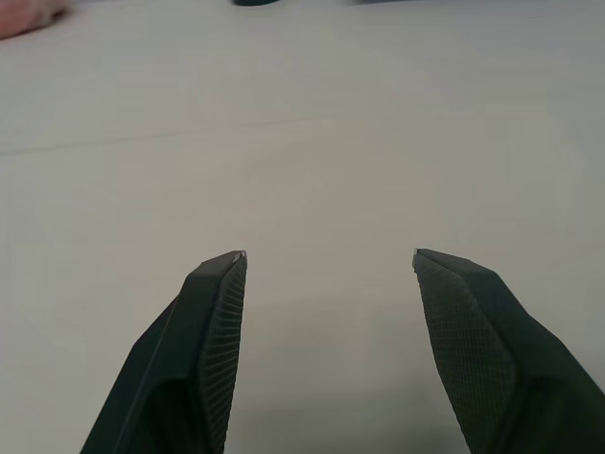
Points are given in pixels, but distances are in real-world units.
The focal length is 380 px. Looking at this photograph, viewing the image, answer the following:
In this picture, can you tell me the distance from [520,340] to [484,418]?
1.7cm

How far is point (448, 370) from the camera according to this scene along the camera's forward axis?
81 mm

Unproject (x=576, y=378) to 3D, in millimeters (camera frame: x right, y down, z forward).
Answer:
(42, 23, 57)

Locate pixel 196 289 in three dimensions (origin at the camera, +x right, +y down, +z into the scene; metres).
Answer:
(-0.021, 0.012, 0.074)

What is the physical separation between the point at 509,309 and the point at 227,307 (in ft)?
0.174

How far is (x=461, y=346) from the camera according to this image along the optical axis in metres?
0.073

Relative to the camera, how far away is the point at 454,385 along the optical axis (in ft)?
0.254

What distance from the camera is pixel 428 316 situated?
3.80 inches

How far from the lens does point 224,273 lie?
0.079 meters

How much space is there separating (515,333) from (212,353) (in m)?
0.052

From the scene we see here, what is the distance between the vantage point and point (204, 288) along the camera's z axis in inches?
2.91

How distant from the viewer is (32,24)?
44.5 cm

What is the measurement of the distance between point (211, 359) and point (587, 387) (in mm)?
60

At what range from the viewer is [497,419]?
2.46 inches

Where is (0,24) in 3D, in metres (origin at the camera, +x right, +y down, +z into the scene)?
(-0.347, -0.233, 0.428)

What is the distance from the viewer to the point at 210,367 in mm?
65
